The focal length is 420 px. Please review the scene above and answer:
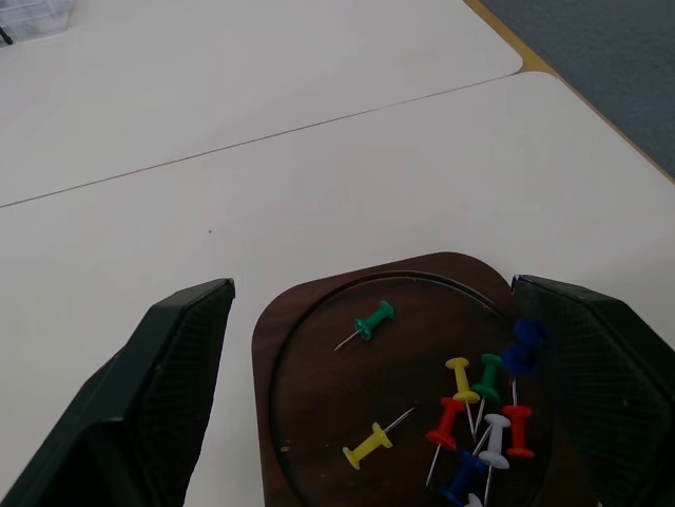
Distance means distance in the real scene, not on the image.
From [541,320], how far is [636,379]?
0.028 meters

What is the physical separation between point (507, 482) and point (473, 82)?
23.6cm

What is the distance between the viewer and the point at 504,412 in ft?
0.495

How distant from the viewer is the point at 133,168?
0.268 m

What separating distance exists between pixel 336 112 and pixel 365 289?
0.138 metres

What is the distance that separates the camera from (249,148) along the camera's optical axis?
0.861 feet

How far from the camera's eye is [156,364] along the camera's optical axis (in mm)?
62

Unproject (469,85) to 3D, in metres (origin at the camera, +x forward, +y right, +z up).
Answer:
(0.273, 0.092, 0.112)

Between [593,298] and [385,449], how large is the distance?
0.338ft

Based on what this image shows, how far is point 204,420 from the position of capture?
0.076m

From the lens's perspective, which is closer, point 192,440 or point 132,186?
point 192,440

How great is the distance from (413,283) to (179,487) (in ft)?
0.450

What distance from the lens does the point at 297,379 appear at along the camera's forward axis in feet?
0.547

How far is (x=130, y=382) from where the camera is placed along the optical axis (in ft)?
0.193

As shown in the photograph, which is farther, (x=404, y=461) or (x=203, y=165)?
(x=203, y=165)

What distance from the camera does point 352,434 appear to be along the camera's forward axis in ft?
0.509

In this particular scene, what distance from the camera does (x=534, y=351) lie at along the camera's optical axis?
95mm

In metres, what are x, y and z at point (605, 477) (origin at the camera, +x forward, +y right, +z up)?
(0.068, 0.046, -0.037)

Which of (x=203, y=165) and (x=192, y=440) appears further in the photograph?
(x=203, y=165)

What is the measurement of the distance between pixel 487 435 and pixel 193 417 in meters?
0.117

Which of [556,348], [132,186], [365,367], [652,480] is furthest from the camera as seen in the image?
[132,186]

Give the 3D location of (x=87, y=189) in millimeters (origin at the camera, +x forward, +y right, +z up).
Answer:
(263, -157, 41)

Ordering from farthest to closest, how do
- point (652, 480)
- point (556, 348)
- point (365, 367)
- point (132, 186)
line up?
point (132, 186) > point (365, 367) > point (556, 348) > point (652, 480)
